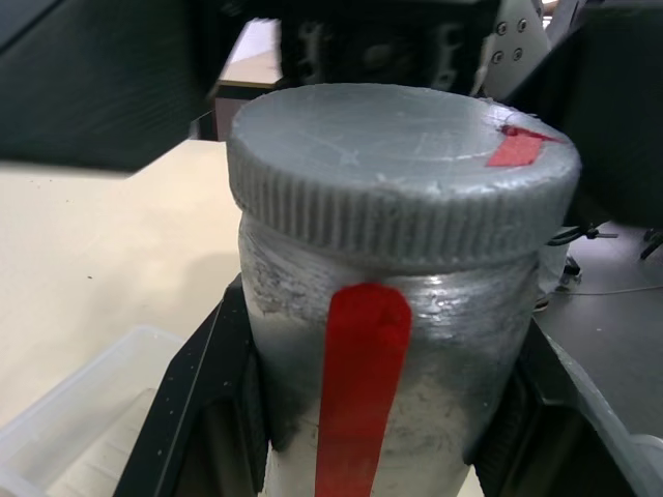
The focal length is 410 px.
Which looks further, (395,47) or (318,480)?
(395,47)

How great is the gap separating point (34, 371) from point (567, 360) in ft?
0.966

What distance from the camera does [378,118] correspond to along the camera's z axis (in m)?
0.063

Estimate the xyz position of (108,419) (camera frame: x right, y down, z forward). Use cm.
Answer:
(-12.4, 9.5, 22.4)

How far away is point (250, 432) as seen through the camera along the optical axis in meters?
0.063

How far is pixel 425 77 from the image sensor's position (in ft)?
0.338

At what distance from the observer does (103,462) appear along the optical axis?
8.08 inches

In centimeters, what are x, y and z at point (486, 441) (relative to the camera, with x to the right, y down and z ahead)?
(2.6, 3.2, 6.8)

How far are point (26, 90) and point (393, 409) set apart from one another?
0.071 meters

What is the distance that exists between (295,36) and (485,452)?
10.2 cm

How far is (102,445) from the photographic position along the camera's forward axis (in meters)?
0.212

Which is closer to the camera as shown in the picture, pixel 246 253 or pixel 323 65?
pixel 246 253

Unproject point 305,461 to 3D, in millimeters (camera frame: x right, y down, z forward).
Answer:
(-4, 35, 67)

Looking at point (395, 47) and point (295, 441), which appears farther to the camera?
point (395, 47)

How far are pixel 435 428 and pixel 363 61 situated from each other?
87 mm

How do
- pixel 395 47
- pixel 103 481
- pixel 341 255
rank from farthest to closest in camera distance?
1. pixel 103 481
2. pixel 395 47
3. pixel 341 255

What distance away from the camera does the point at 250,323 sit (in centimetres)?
6.7

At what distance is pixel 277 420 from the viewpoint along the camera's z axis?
6.7 cm

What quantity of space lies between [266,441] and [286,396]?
15 mm

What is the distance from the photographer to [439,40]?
0.097 metres

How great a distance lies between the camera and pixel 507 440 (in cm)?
6.3

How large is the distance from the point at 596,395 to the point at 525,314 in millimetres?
16

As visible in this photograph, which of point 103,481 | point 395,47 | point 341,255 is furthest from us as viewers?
point 103,481
